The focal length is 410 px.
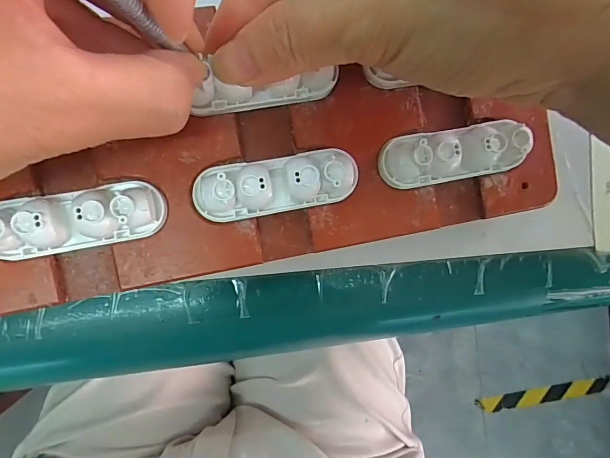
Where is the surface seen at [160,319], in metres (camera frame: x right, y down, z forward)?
(-0.062, 0.038, 0.170)

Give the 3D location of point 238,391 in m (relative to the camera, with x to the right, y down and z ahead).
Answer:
(-0.064, 0.156, 0.383)

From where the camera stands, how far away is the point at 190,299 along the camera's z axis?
17.1cm

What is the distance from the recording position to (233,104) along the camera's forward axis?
0.154 metres

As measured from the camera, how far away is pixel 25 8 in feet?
0.264

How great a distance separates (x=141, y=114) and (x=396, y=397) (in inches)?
13.52

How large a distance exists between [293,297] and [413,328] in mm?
62

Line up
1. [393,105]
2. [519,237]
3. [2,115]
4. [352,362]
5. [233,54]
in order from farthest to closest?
[352,362]
[519,237]
[393,105]
[233,54]
[2,115]

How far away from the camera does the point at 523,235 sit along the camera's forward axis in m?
0.195

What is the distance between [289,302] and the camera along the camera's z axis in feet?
0.591

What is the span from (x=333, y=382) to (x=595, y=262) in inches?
8.09

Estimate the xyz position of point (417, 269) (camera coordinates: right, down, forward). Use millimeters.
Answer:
(52, 19, 188)

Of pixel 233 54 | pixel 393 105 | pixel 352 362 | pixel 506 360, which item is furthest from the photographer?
pixel 506 360

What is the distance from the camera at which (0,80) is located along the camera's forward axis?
77 mm

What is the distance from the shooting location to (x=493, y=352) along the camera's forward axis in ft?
3.545

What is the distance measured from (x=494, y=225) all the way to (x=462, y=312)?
4.4cm

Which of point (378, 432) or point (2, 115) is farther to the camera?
point (378, 432)

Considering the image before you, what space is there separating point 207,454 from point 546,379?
3.786 ft

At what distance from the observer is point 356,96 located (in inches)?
6.42

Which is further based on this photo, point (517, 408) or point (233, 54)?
point (517, 408)

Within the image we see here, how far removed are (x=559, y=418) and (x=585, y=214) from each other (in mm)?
1223

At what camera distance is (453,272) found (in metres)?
0.191
